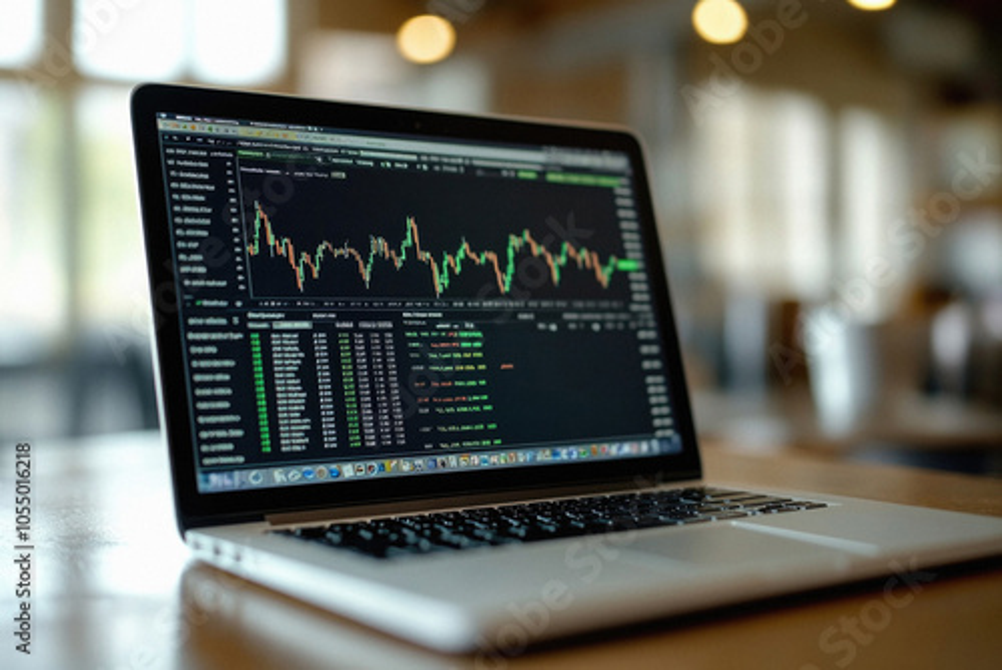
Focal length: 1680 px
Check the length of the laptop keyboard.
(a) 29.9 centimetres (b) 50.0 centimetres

(a)

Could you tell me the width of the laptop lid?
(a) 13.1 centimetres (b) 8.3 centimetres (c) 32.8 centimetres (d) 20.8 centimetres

(c)

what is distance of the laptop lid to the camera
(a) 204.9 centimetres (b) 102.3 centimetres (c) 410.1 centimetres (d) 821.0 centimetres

(b)

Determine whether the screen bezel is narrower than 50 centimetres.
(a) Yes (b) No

(a)

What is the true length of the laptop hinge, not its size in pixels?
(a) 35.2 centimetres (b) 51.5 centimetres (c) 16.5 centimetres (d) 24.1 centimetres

(d)

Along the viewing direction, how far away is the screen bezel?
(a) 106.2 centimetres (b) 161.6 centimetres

(a)

